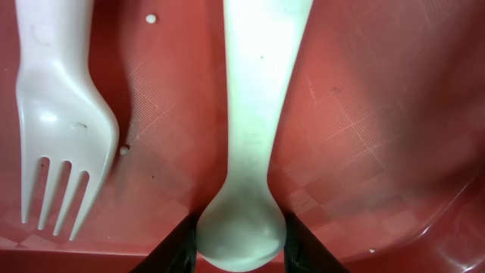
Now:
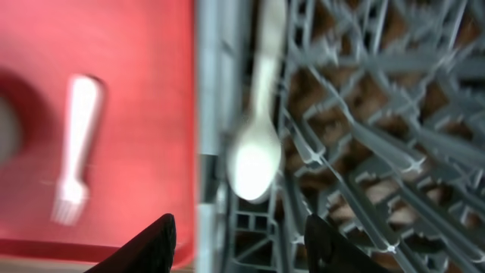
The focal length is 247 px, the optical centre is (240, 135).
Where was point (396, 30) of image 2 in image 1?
out of view
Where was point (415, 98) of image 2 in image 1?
out of view
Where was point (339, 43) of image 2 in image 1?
out of view
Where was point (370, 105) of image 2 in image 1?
out of view
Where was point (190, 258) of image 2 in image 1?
out of view
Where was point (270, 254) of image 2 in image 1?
out of view
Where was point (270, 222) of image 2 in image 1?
out of view
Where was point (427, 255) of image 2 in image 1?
out of view
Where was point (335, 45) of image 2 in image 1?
out of view
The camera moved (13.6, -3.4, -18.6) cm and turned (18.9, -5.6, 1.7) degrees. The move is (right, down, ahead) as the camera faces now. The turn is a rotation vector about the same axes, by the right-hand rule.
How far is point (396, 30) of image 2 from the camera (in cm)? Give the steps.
Match in image 1: out of view, so can't triangulate
Depth by eye: about 18.1 cm
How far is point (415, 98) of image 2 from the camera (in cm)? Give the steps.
Match in image 1: out of view, so can't triangulate
Depth by eye: about 17.5 cm
